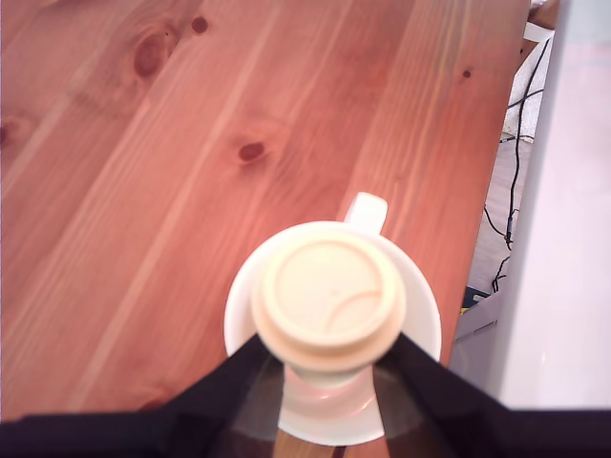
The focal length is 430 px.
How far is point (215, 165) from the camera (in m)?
0.265
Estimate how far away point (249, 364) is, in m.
0.096
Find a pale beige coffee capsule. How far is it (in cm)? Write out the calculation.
Location: (327, 298)
Opposite edges: (270, 259), (387, 348)
Span in the image = √((387 − 270)² + (348 − 259)²) = 147 px
Physical span ≈ 3.3 cm
Distance = focal length × physical span / span in the image = 430 × 3.3 / 147 = 9.7 cm
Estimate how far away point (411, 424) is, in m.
0.084
